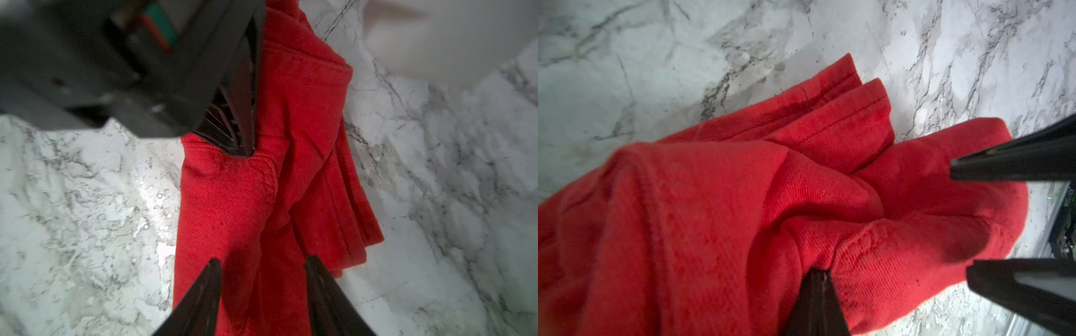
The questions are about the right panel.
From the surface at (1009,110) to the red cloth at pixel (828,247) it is 12.5 inches.
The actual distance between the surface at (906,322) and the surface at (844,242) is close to 6.9 inches.
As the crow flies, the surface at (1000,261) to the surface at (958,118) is 6.6 inches.
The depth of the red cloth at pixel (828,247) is 3.0 inches.
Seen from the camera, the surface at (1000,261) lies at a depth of 3.0 inches.
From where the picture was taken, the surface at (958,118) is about 7.7 inches away.
